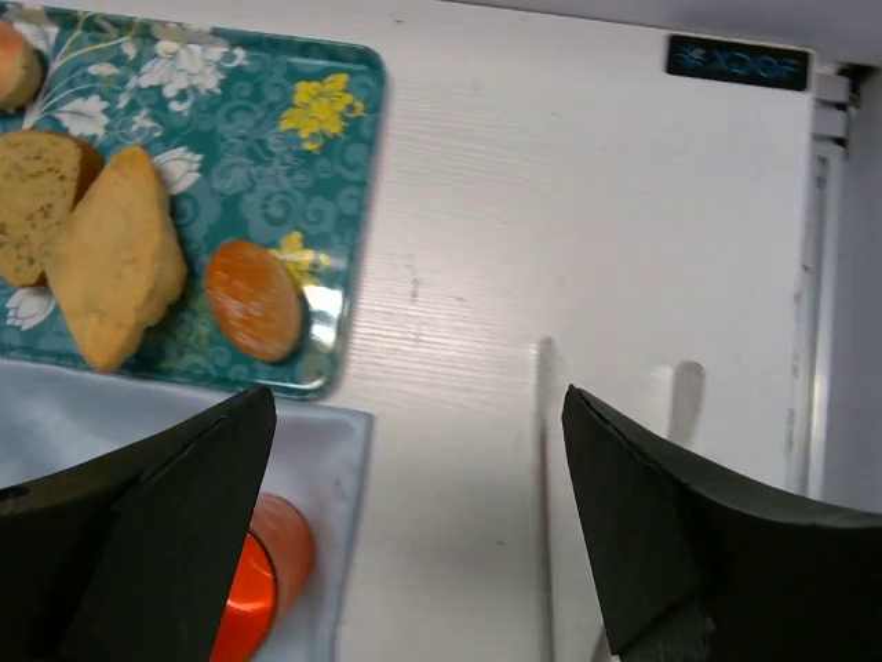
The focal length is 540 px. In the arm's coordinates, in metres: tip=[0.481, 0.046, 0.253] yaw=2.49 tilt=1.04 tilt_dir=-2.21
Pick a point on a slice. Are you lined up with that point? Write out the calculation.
Slice: at (115, 265)
Going straight down, the gripper lands at: (443, 414)
Error right in the image ≈ -0.212 m
Error up in the image ≈ 0.093 m
Image right, in the arm's axes = (cos(yaw), sin(yaw)) = (cos(2.49), sin(2.49)) = (-0.795, 0.606)
Image up, in the arm's axes = (-sin(yaw), cos(yaw)) = (-0.606, -0.795)
Move = error right * image right + error up * image up = -0.212 * (-0.795, 0.606) + 0.093 * (-0.606, -0.795) = (0.112, -0.202) m
Goal = tip + move = (0.481, 0.046) + (0.112, -0.202) = (0.593, -0.156) m
Length of the move = sqrt(0.112^2 + (-0.202)^2) = 0.231 m
Lined up (within 0.02 m)? 0.231 >= 0.02, so no
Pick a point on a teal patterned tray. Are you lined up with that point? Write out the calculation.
Teal patterned tray: at (255, 124)
Going straight down, the gripper lands at: (443, 414)
Error right in the image ≈ -0.143 m
Error up in the image ≈ 0.215 m
Image right, in the arm's axes = (cos(yaw), sin(yaw)) = (cos(2.49), sin(2.49)) = (-0.795, 0.606)
Image up, in the arm's axes = (-sin(yaw), cos(yaw)) = (-0.606, -0.795)
Move = error right * image right + error up * image up = -0.143 * (-0.795, 0.606) + 0.215 * (-0.606, -0.795) = (-0.017, -0.258) m
Goal = tip + move = (0.481, 0.046) + (-0.017, -0.258) = (0.464, -0.212) m
Length of the move = sqrt((-0.017)^2 + (-0.258)^2) = 0.259 m
Lined up (within 0.02 m)? 0.259 >= 0.02, so no
